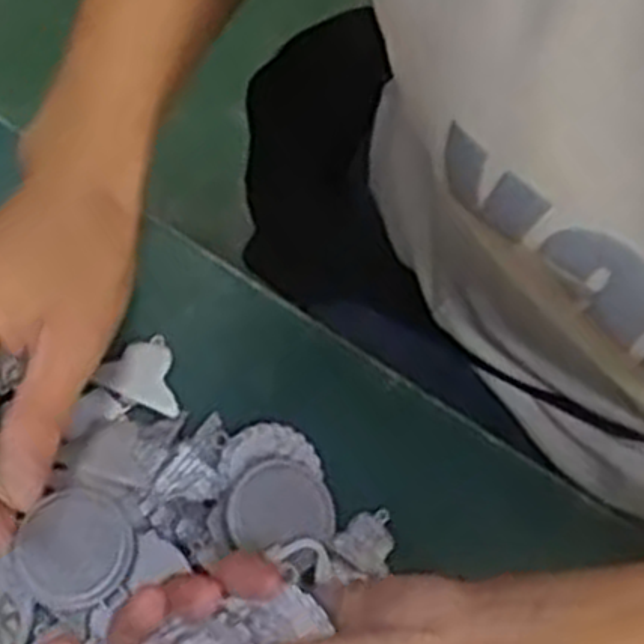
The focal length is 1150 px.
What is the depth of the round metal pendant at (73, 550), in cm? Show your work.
Edge pixels: (71, 485), (71, 615)
Physical size: about 4.4 cm
Size in the image = 615 - 485 = 130 px
Distance from the camera = focal length * physical size / size in the image = 1150 * 4.4 / 130 = 38.9 cm
